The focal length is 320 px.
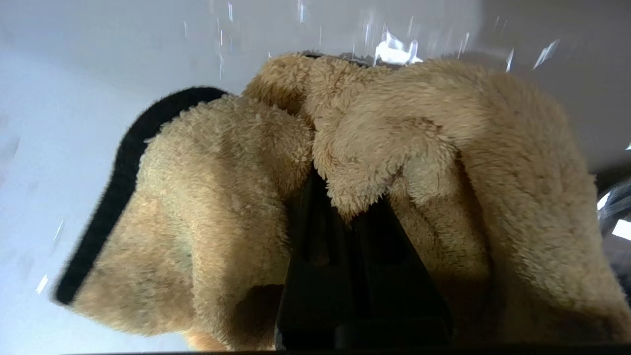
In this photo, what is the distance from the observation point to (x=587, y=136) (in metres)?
0.112

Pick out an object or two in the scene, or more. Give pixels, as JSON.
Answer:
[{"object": "towel", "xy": [395, 128]}]

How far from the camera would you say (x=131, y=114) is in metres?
0.137
